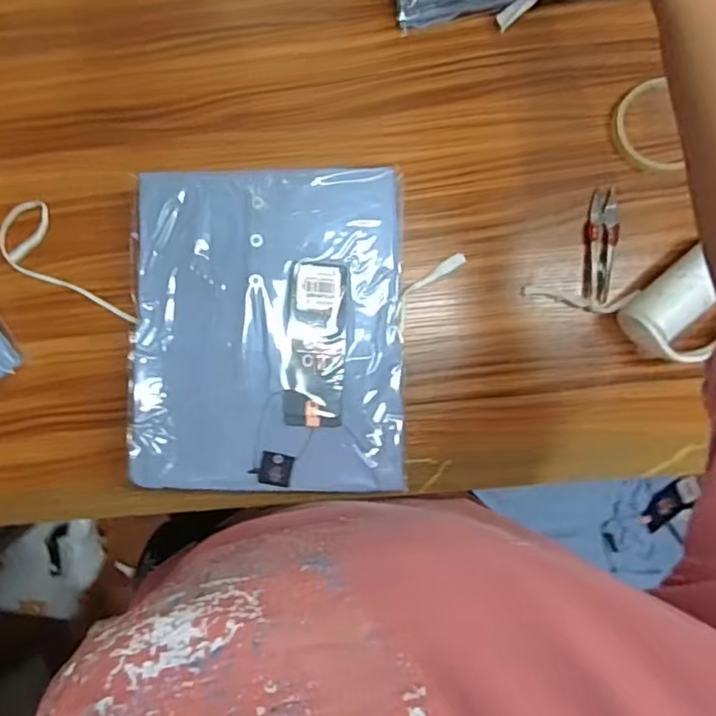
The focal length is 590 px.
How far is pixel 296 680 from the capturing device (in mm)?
247

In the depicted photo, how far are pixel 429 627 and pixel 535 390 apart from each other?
34.9cm

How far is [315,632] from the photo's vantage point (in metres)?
0.26

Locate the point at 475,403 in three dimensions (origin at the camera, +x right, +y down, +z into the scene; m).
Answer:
(0.096, 0.035, 0.570)

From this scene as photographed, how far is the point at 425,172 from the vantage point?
0.56 meters

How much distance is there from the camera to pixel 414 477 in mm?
558

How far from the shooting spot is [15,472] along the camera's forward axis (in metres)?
0.49

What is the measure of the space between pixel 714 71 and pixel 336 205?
0.801ft

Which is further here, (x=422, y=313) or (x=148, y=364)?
(x=422, y=313)

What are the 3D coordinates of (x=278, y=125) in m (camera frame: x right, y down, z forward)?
(-0.082, -0.233, 0.559)

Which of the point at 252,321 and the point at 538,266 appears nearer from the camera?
the point at 252,321

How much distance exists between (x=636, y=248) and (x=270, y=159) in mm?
339

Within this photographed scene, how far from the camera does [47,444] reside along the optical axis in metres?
0.50

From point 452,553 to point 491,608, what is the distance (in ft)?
0.11

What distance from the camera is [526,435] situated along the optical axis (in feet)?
1.88

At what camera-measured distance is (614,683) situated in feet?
0.74

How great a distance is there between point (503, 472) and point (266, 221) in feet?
1.01

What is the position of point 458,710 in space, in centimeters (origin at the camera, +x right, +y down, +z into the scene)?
(2.9, 11.7, 22.7)

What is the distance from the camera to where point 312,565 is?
0.30 metres

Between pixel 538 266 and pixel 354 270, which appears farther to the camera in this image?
pixel 538 266

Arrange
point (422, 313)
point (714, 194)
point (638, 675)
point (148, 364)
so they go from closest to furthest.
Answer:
1. point (638, 675)
2. point (714, 194)
3. point (148, 364)
4. point (422, 313)

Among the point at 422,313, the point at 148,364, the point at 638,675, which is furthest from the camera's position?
the point at 422,313

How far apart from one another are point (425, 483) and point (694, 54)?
0.37 meters
